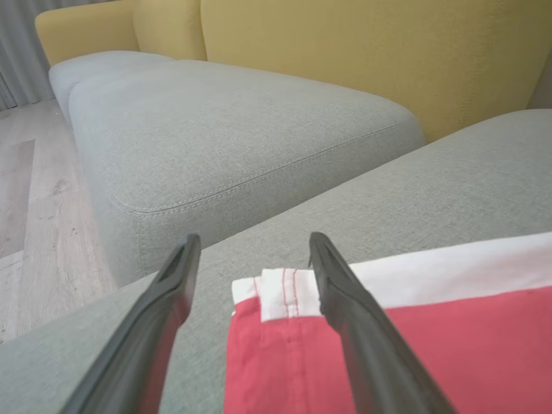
Pixel <7, 71> is farther from the camera than pixel <329, 127> by 181.3 cm.
Of pixel <244, 156> and pixel <342, 110>, the lower depth value goes to pixel <244, 156>.
The depth offset of pixel <130, 38> relative to pixel <334, 18> is 135.2 cm.
The estimated depth of pixel <271, 65> from the camera is 91.7 cm.
A string stretched from pixel <244, 156> to pixel <334, 18> would measure 50.5 cm.
The Euclidean distance from pixel <7, 71> to pixel <329, 127> measures 322.7 cm.
